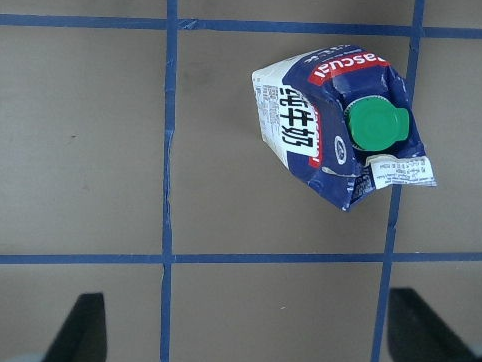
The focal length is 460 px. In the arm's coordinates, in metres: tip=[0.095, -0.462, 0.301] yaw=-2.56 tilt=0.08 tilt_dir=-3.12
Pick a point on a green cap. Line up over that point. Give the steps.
Green cap: at (379, 123)
Going straight down, the gripper lands at: (202, 148)
Gap right in the image ≈ 0.094 m
Gap up in the image ≈ 0.046 m
Image right, in the arm's axes = (cos(yaw), sin(yaw)) = (cos(-2.56), sin(-2.56)) = (-0.836, -0.549)
Image up, in the arm's axes = (-sin(yaw), cos(yaw)) = (0.549, -0.836)
Move = gap right · image right + gap up · image up = 0.094 · (-0.836, -0.549) + 0.046 · (0.549, -0.836) = (-0.053, -0.090) m
Target = tip + move = (0.095, -0.462) + (-0.053, -0.090) = (0.042, -0.552) m
Length of the move = √((-0.053)² + (-0.090)²) = 0.104 m
Lined up before moving (within 0.02 m)? 0.104 ≥ 0.02, so no
